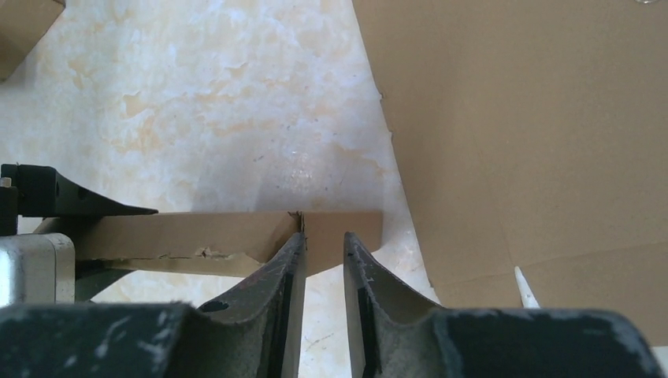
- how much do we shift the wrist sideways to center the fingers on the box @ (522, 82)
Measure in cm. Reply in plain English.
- The left/right displacement of the box @ (522, 82) relative to the tool tip is 13.6 cm to the right.
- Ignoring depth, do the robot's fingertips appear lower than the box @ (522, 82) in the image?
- Yes.
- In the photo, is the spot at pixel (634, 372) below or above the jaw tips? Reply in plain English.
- The spot at pixel (634, 372) appears below the jaw tips in the photo.
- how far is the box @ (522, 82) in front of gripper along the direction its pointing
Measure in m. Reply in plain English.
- Projected onto the approach axis, the distance from the fingertips to the box @ (522, 82) comes to 0.129 m.
